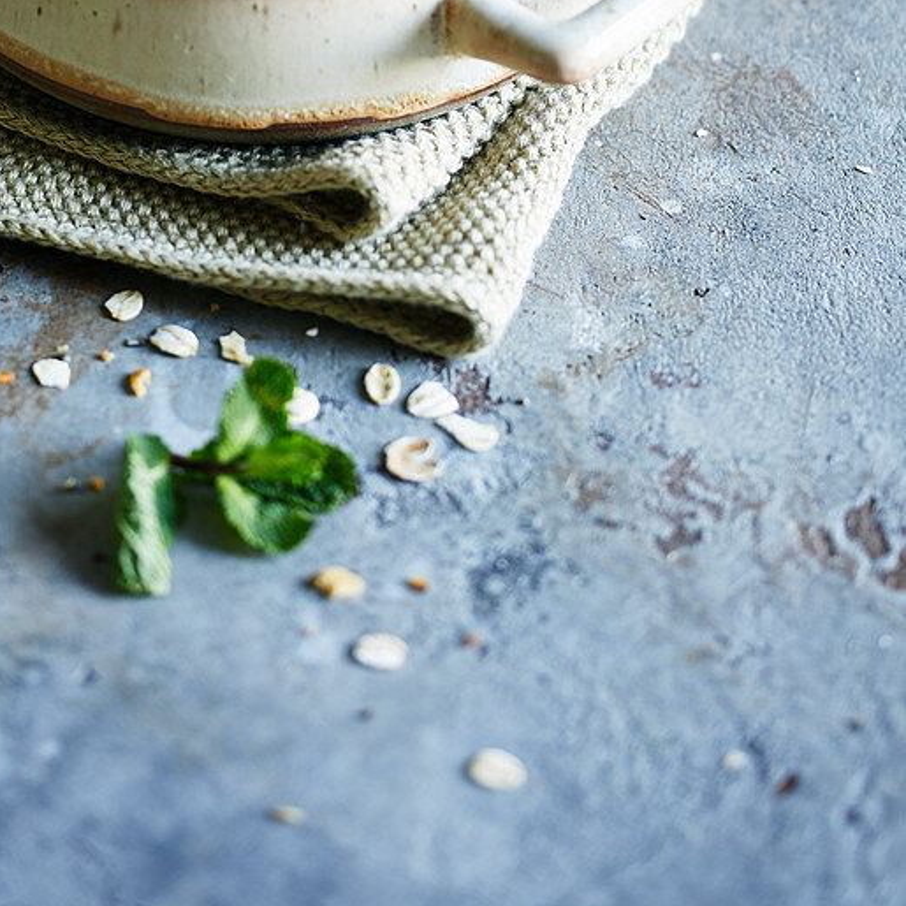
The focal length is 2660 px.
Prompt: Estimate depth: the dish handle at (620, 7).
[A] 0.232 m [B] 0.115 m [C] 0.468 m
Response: [C]

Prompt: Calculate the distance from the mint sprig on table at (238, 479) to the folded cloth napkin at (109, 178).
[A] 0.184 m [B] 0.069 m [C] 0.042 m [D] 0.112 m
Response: [B]

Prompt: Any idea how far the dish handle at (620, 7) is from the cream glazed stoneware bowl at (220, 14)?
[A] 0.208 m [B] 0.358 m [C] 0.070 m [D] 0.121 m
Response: [C]

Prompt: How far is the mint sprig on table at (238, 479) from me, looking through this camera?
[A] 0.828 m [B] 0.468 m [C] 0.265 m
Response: [B]

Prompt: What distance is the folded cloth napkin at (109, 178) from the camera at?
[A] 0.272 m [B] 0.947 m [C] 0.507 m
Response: [C]

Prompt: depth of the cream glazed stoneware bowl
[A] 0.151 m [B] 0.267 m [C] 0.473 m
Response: [C]

